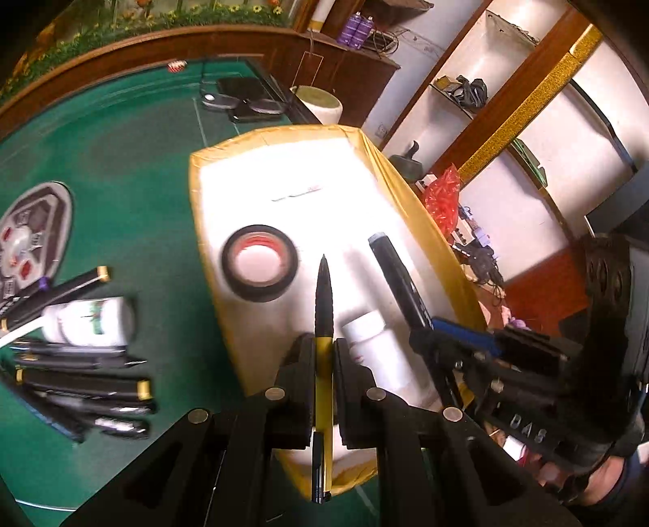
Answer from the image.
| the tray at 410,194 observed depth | 8.5 inches |
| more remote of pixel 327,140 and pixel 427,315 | Pixel 327,140 |
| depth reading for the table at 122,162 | 7.6 inches |
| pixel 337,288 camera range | 8.3 inches |
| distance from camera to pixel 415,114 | 36.5 inches |
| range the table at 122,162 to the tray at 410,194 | 12.5 inches |
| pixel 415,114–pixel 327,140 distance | 40.4 inches |
